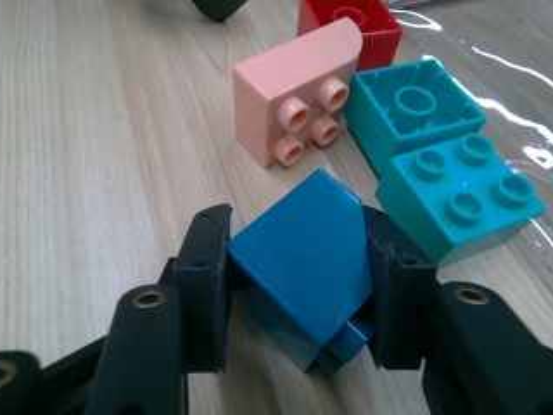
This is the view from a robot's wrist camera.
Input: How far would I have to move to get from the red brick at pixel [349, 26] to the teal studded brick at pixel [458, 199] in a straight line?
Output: It comes to 67 mm.
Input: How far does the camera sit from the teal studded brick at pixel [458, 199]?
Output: The depth is 104 mm.
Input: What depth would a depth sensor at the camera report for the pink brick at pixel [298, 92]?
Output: That's 111 mm.
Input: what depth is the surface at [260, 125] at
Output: 117 mm.
